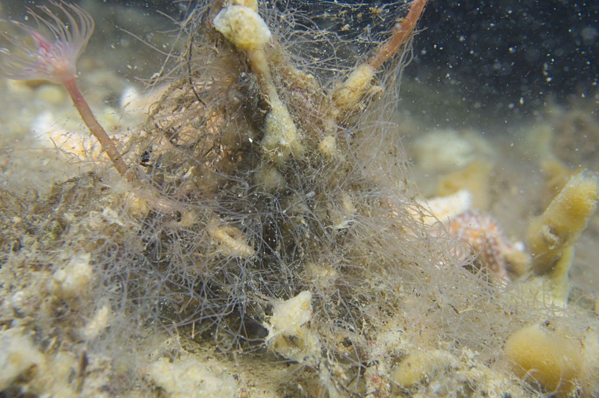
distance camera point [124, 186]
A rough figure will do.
11cm
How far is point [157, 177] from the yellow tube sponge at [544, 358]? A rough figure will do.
13cm
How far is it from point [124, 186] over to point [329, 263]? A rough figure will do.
7cm
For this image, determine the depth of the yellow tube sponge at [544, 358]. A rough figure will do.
11cm
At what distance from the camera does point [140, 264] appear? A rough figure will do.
10cm
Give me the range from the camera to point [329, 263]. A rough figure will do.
12cm
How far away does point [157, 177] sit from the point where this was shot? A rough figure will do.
11cm
